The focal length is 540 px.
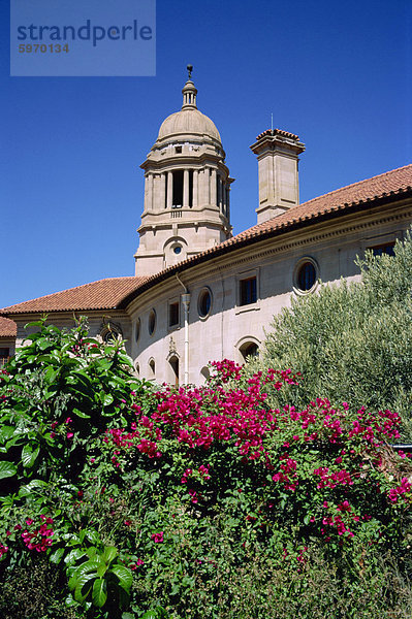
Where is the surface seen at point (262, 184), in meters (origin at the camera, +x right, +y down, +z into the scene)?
(2.75, -6.08, 25.98)

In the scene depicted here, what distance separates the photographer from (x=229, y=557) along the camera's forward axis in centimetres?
554

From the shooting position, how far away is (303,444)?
6391mm

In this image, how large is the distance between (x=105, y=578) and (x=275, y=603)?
175 cm

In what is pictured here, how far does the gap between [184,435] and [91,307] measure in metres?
27.8

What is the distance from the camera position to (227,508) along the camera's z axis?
588 cm

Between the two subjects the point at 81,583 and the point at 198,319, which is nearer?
the point at 81,583

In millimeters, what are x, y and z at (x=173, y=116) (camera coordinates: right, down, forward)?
(-2793, -16892, 46781)

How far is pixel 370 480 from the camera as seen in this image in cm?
621

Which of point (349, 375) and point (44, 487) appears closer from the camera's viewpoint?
point (44, 487)

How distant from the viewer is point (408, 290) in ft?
40.4

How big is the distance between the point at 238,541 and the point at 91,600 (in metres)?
1.66

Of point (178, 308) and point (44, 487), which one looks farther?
point (178, 308)

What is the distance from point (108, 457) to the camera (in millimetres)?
6238

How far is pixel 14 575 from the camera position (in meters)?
5.85

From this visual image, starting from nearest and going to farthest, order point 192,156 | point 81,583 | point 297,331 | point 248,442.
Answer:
point 81,583 < point 248,442 < point 297,331 < point 192,156

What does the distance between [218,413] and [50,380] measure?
2055 millimetres

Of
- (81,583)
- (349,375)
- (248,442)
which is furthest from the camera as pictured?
(349,375)

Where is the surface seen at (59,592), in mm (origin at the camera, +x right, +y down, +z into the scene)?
(-1560, 3015, 5703)

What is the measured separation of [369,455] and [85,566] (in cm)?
336

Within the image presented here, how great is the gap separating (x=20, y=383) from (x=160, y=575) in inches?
112

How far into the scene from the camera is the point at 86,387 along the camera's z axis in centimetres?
642

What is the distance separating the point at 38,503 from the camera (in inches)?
221
